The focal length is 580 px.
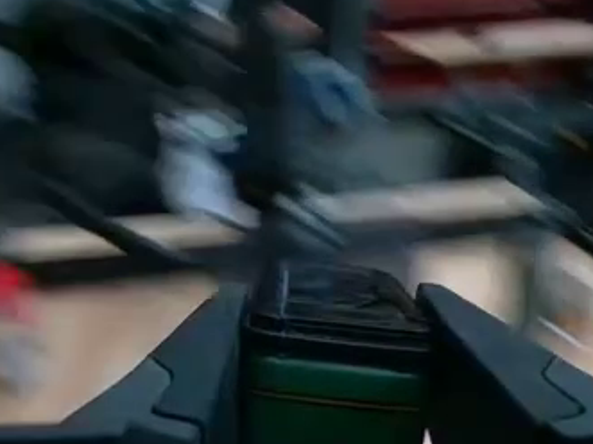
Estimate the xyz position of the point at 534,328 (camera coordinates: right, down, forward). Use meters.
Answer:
(0.214, 0.095, 0.533)

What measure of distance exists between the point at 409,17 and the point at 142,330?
3.32 metres

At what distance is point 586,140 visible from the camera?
2441 mm

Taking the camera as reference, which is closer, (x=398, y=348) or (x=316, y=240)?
(x=398, y=348)

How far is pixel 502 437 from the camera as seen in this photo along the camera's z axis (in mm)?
74

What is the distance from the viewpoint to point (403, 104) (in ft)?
11.30

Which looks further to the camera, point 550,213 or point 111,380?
point 550,213

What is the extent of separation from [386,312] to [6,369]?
51.0 cm

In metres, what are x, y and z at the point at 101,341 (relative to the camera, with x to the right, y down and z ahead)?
(-0.196, 0.119, 0.582)

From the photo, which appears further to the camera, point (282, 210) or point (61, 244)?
point (61, 244)

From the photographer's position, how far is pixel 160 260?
0.69m

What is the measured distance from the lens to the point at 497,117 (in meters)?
2.71

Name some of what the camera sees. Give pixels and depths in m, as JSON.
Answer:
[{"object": "black box", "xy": [334, 394], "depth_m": 0.083}]

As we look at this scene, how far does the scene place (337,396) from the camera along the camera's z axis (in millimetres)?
83

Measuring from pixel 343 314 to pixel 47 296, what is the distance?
663 mm

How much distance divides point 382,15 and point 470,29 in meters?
0.53

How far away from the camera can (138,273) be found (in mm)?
695

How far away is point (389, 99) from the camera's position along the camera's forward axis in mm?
3435
